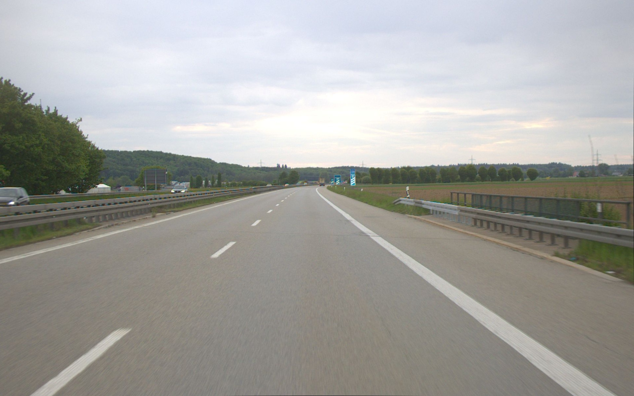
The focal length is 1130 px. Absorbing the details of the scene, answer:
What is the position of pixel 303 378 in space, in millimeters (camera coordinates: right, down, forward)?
(-91, 1444, 8912)

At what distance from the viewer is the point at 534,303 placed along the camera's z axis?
48.7 ft

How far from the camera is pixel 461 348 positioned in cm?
1066

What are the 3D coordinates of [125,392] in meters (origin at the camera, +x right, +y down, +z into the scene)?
(-1.39, 1.45, 8.30)

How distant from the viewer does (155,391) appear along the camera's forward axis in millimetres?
8332

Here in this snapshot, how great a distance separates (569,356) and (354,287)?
22.7 feet

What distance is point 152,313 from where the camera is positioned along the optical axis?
13.3m

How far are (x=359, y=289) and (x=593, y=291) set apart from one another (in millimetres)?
3441

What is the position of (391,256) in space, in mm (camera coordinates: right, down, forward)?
(1639, 1327, 24179)

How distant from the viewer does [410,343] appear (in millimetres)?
11000

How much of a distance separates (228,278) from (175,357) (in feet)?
28.3

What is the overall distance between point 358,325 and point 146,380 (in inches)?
157

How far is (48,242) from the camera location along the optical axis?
28.5 metres

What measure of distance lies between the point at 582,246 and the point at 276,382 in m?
18.7

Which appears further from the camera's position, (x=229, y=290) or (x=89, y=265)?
(x=89, y=265)

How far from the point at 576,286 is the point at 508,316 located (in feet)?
14.4

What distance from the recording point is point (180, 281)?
17607 millimetres

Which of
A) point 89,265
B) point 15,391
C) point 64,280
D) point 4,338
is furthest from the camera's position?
point 89,265

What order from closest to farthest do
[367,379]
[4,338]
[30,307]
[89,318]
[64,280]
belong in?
[367,379] → [4,338] → [89,318] → [30,307] → [64,280]

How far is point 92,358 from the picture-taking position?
984cm

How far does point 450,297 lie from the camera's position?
1546cm

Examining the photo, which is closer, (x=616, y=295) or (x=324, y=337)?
(x=324, y=337)

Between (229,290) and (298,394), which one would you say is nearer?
(298,394)
